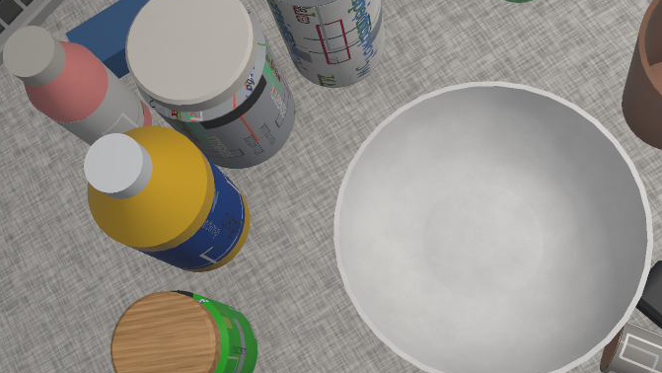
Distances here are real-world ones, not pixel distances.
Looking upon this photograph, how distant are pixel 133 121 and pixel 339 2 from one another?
172 mm

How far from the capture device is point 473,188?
470 millimetres

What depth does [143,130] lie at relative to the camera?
0.395 metres

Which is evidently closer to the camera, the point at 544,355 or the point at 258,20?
the point at 544,355

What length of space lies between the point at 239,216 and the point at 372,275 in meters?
0.091

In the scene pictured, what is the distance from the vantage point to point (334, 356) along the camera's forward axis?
0.458m

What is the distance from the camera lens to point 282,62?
0.513 meters

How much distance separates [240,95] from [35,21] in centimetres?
22.9

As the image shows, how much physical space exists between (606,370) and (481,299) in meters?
0.080

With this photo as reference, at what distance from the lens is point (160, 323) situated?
0.379m

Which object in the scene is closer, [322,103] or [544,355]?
[544,355]

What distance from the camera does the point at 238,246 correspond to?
0.475m

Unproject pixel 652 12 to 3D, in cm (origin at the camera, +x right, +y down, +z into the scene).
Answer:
(17.1, -9.2, 39.8)

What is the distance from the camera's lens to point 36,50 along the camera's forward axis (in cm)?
39.5

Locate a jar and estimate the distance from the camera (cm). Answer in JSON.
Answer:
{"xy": [211, 74], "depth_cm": 38.3}

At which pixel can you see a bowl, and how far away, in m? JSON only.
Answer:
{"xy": [493, 234], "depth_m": 0.461}

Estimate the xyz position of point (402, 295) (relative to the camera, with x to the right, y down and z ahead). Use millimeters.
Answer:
(43, 67, 448)

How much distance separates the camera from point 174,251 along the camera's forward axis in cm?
40.7
